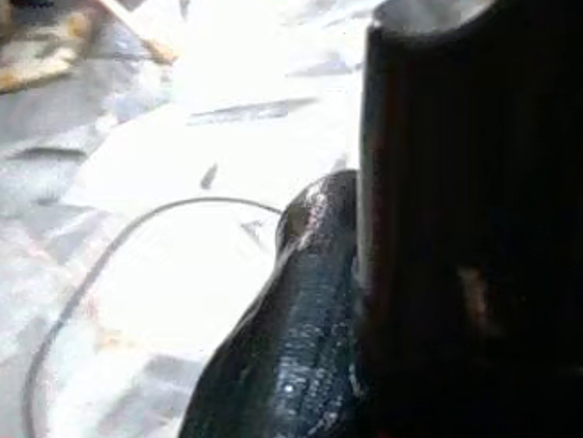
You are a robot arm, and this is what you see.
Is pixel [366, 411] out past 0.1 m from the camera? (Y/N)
N.
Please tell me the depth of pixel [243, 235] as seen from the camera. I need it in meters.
About 1.39 m.
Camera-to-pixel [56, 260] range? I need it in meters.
1.50 m from the camera.
